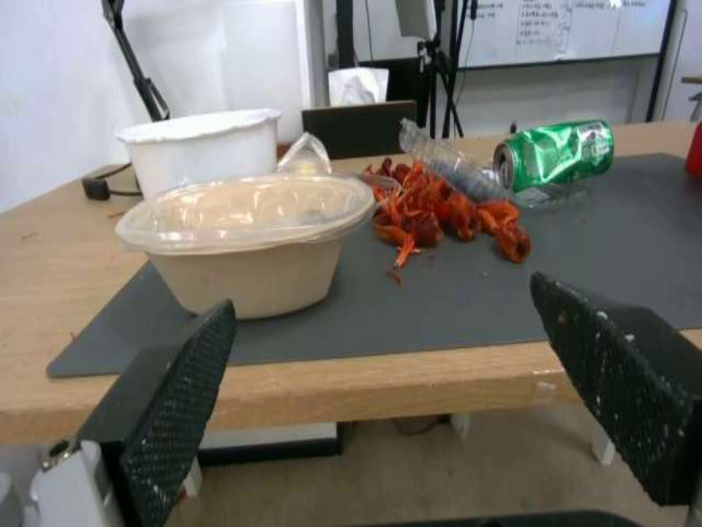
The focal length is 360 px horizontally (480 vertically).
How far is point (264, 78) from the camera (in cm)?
75.5
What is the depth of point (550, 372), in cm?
22.7
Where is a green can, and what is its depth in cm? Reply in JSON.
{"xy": [564, 152], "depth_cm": 45.8}
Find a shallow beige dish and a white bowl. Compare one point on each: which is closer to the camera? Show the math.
Shallow beige dish: at (254, 242), depth ~ 23.2 cm
White bowl: at (208, 147), depth ~ 44.3 cm
Compare the depths: 23.2 < 44.3
Closer: shallow beige dish
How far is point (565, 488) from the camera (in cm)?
102.9
